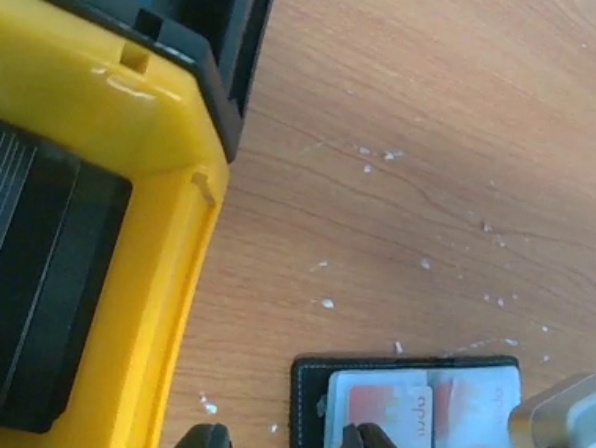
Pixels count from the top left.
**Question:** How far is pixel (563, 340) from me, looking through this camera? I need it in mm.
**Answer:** roughly 389mm

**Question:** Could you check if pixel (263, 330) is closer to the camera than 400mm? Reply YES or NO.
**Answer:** YES

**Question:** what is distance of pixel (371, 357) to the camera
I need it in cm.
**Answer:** roughly 29.3cm

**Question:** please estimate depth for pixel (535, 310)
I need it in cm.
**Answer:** roughly 37.4cm

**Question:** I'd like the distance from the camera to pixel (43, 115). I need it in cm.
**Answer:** roughly 18.3cm

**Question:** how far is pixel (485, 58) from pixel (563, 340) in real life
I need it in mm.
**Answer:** roughly 181mm

